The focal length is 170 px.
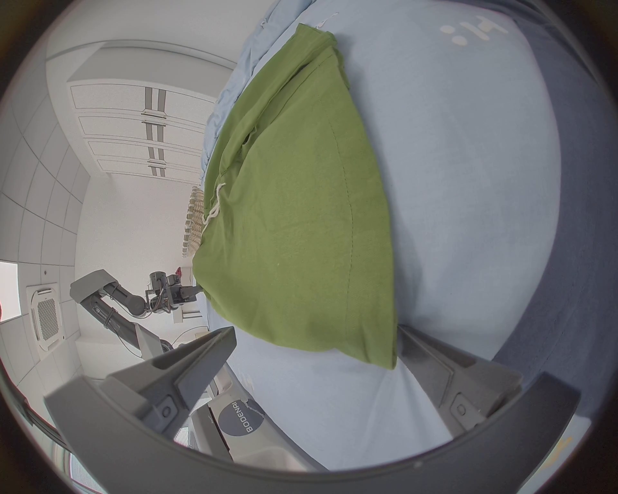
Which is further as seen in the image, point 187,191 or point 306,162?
point 187,191

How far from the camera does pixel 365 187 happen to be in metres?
0.08

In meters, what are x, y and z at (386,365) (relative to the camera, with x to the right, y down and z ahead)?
(0.037, 0.055, 0.064)

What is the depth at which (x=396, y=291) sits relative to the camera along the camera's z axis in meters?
0.07

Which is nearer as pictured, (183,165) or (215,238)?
(215,238)

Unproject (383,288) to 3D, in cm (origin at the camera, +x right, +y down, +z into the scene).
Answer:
(3.3, 1.8, 6.9)

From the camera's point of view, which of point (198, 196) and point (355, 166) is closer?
point (355, 166)

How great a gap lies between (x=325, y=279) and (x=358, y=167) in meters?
0.07

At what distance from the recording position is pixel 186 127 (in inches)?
43.33

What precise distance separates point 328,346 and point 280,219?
4.23 inches

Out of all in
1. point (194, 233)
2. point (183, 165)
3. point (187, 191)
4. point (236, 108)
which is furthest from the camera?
point (187, 191)

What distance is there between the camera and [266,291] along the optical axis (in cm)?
15.5

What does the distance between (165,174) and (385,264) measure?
276.3 centimetres

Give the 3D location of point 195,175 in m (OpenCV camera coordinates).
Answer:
(-1.537, -0.984, 1.892)

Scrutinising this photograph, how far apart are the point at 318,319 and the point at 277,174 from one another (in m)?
0.13

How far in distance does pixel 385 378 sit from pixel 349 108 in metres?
0.16

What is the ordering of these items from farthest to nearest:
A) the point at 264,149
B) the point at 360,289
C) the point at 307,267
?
the point at 264,149 → the point at 307,267 → the point at 360,289

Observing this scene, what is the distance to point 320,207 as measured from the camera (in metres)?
0.11

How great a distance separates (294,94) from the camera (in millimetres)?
127

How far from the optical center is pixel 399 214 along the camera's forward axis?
7.3 cm

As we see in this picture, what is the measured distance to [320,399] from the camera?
101mm

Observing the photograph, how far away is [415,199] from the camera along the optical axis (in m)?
0.07

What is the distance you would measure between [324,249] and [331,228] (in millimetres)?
14
